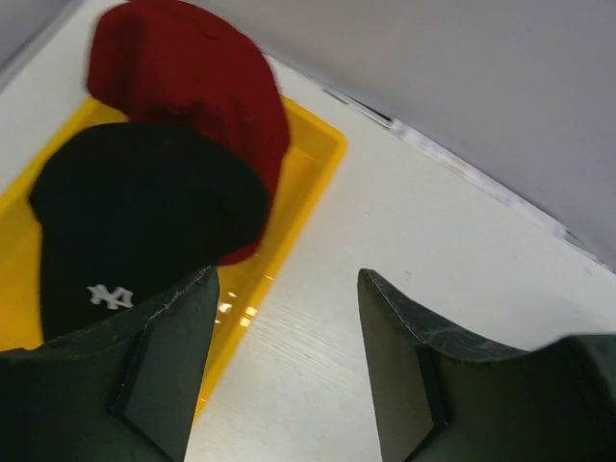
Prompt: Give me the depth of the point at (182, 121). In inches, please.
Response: 12.8 inches

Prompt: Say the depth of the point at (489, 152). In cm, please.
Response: 53.0 centimetres

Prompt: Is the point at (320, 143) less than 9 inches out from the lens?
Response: no

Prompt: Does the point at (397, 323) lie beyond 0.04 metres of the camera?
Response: yes

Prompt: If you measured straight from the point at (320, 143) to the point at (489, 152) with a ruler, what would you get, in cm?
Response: 25.9 centimetres

